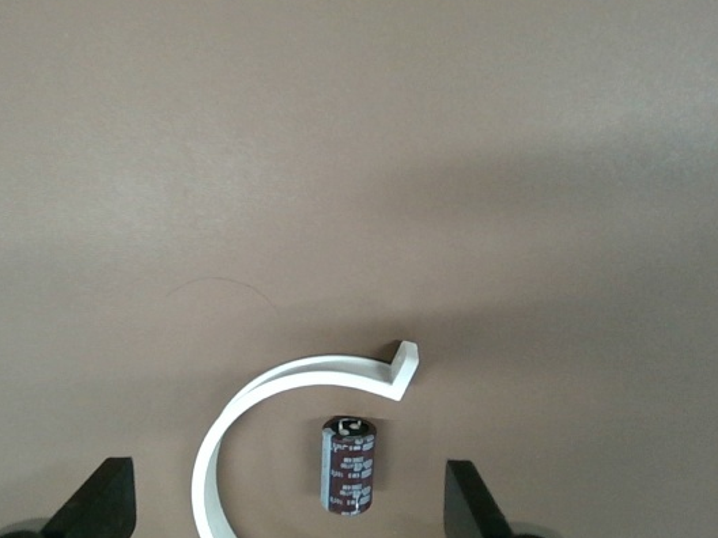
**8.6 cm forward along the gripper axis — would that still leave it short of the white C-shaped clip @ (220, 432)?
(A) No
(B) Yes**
(B) Yes

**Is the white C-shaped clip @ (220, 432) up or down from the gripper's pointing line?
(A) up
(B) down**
(B) down

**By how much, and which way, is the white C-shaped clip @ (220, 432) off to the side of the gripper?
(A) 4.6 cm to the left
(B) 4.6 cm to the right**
(A) 4.6 cm to the left

